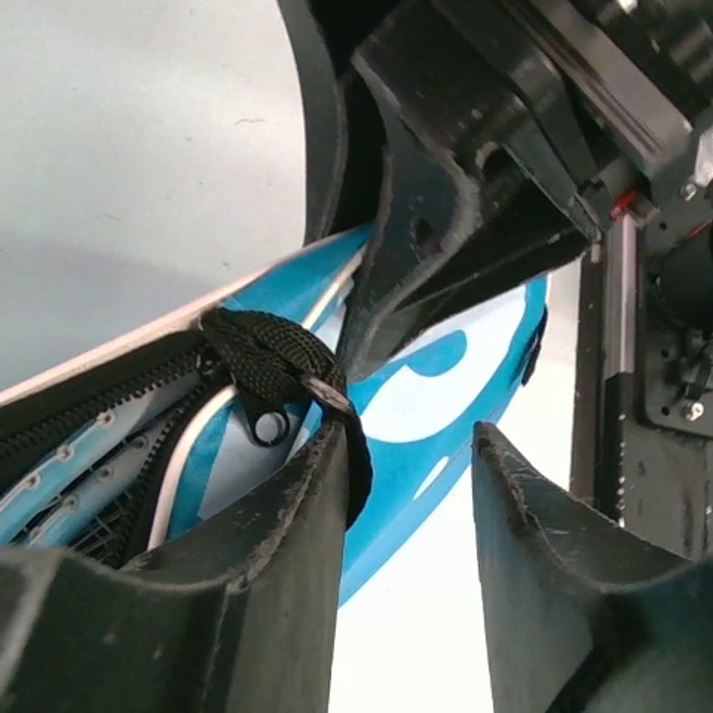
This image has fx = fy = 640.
So in this frame, is the gripper off to the left or the right of the zipper seen at (54, 430)?
A. right B. left
A.
Could you check if the black strap seen at (281, 363) is to the left or right of the zipper seen at (54, 430) in this image?
A. right B. left
A.
